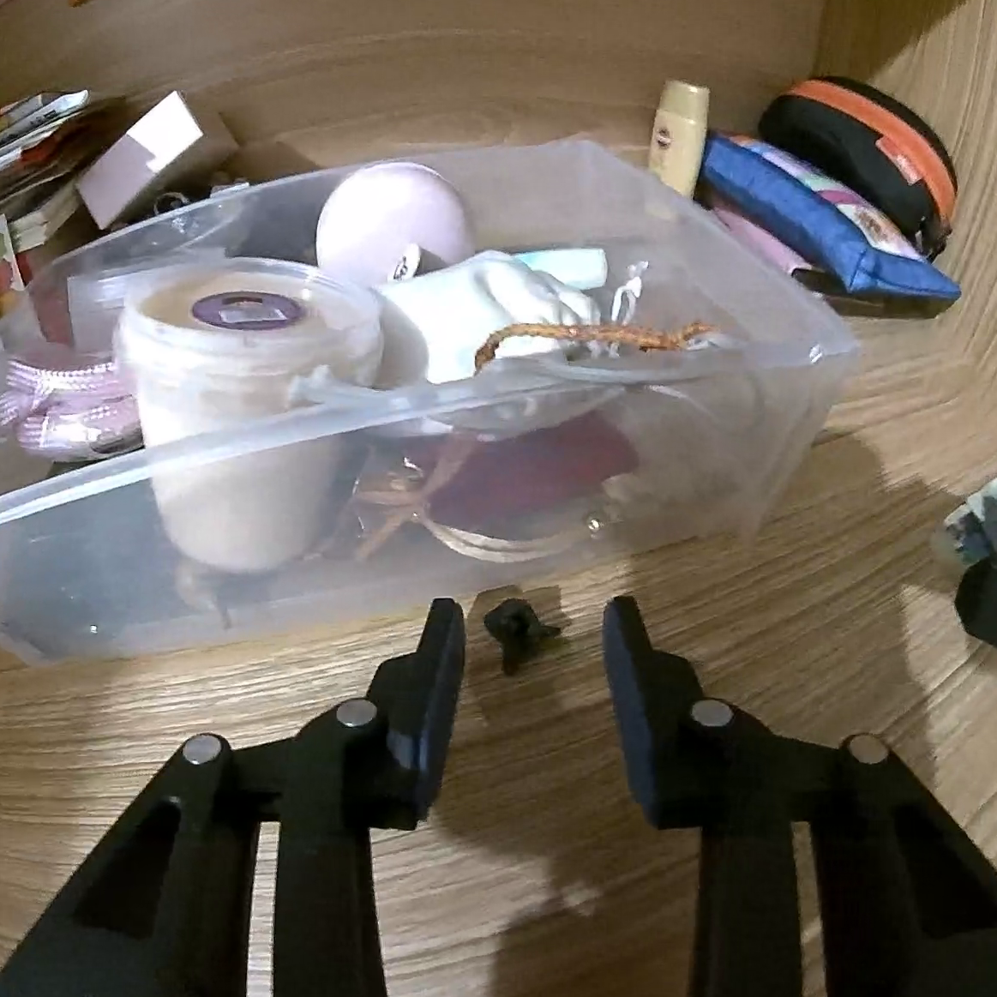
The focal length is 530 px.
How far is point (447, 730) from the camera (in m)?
0.083
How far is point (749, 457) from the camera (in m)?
0.126
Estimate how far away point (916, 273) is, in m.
0.225
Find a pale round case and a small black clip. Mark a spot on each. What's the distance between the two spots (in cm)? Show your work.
Pale round case: at (392, 222), depth ≈ 16.4 cm
Small black clip: at (516, 625), depth ≈ 13.1 cm
Difference across the image ≈ 13.4 cm
Depth difference = 16.4 − 13.1 = 3.3 cm
Distance = √(difference across the image² + depth difference²) = √(13.4² + 3.3²) = 13.8 cm
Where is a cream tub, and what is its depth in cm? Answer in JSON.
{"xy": [246, 389], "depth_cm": 8.8}
